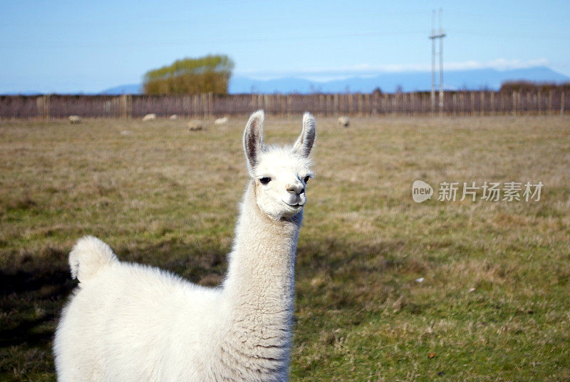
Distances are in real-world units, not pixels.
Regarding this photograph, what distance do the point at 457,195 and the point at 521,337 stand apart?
22.2ft

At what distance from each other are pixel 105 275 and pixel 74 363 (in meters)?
0.56

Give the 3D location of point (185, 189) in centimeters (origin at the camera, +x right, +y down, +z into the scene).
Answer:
(-229, -2, 1185)

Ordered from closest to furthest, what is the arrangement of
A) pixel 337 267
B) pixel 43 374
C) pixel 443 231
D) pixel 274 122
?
1. pixel 43 374
2. pixel 337 267
3. pixel 443 231
4. pixel 274 122

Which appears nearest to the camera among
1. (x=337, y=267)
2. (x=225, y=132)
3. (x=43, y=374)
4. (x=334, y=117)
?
(x=43, y=374)

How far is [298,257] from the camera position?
724cm

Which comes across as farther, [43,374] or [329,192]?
[329,192]

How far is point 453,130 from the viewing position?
2628 centimetres

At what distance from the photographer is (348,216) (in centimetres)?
947

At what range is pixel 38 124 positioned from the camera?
31.4 meters

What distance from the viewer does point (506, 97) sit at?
148 ft

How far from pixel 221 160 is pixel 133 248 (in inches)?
350

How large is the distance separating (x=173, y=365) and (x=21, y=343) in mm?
2736

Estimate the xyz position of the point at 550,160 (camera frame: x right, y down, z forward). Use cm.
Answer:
(801, -91, 1552)

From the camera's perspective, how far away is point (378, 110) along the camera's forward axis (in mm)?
44062

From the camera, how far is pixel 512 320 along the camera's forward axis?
5.27m

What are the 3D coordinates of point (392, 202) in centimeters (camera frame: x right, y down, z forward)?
(225, 25, 1072)

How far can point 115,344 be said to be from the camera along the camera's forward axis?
2857 mm

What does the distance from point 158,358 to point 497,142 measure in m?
20.3

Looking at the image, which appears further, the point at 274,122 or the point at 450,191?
the point at 274,122

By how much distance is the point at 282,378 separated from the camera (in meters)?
2.64

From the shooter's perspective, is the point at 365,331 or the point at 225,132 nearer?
the point at 365,331

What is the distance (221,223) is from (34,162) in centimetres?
853
